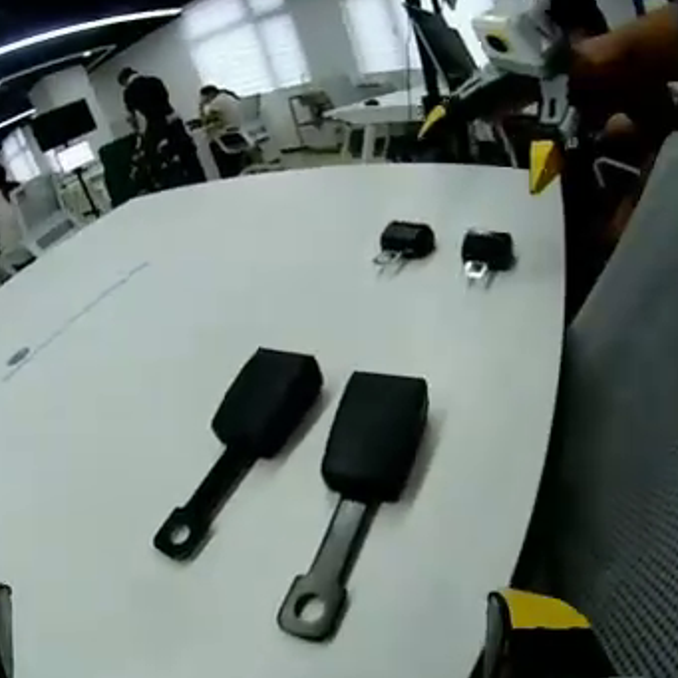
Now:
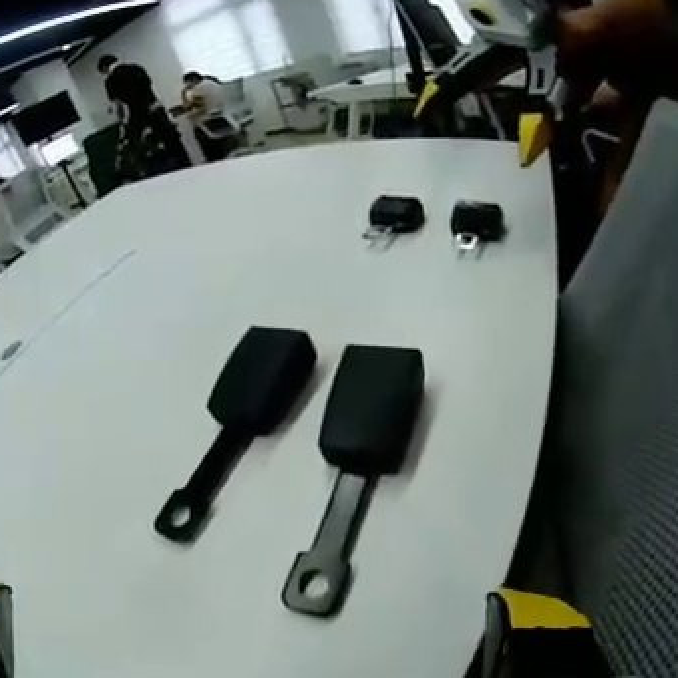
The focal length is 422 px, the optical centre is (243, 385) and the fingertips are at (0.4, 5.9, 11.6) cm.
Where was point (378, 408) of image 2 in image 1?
[382, 436]
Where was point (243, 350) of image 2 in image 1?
[250, 372]
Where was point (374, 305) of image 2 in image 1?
[382, 331]
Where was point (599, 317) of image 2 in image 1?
[604, 349]
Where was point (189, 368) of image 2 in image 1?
[193, 384]
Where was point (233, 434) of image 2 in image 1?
[236, 455]
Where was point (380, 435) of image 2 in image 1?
[383, 463]
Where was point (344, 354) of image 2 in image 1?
[350, 381]
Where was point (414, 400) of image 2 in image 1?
[418, 429]
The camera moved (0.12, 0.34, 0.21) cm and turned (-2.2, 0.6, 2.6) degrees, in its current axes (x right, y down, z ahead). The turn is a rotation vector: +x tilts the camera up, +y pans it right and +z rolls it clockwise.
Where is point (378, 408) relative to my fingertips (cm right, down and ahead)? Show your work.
In image 1: (382, 436)
Lens distortion: small
With the camera's turn undone = (382, 436) rotated by (2.2, -0.6, -2.6) degrees = (378, 413)
Disparity in y = 413 − 408 = 5 px, too small to triangulate
Depth by eye ≈ 22.2 cm
Right of the camera ≈ 7.4 cm
Down from the camera ≈ 1.3 cm
From the fingertips = (right, down, depth) − fingertips = (7.4, 1.3, 22.2) − (0.4, 5.9, 11.6) = (7.0, -4.6, 10.6) cm
If I closed now, would that point be between the fingertips? no
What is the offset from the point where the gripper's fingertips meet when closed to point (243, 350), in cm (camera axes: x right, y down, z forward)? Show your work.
In image 1: (250, 372)
Lens distortion: small
With the camera's turn undone = (250, 372) rotated by (2.2, -0.6, -2.6) degrees = (245, 356)
Disparity in y = 356 − 350 = 6 px, too small to triangulate
Depth by eye ≈ 29.2 cm
Right of the camera = (x − centre x) × depth / focal length = (243 − 243) × 29.2 / 422 = 0.0 cm
Down from the camera = (y − centre y) × depth / focal length = (350 − 385) × 29.2 / 422 = -2.4 cm
From the fingertips = (right, down, depth) − fingertips = (0.0, -2.4, 29.2) − (0.4, 5.9, 11.6) = (-0.4, -8.3, 17.6) cm
If I closed now, would that point be between the fingertips? no
